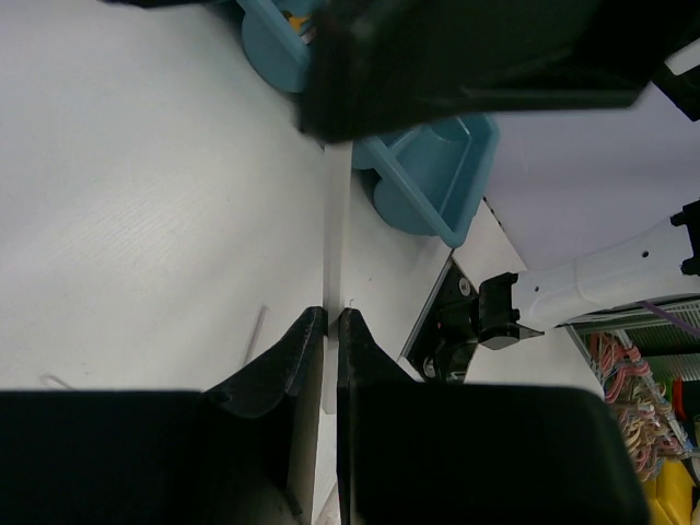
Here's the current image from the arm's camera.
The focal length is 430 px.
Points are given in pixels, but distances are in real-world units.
distance from the spot at (105, 197) to the spot at (224, 345) = 16.5 centimetres.
further back: the spot at (668, 124) or the spot at (105, 197) = The spot at (668, 124).
nearer item, the spot at (671, 382) vs the spot at (224, 345) = The spot at (224, 345).
the spot at (104, 101) z distance from camera = 37.6 centimetres.
the spot at (116, 371) depth estimate = 33.5 centimetres.
the spot at (276, 115) distance from viewpoint = 50.8 centimetres.
distance the spot at (668, 124) to the spot at (116, 371) = 75.3 centimetres.
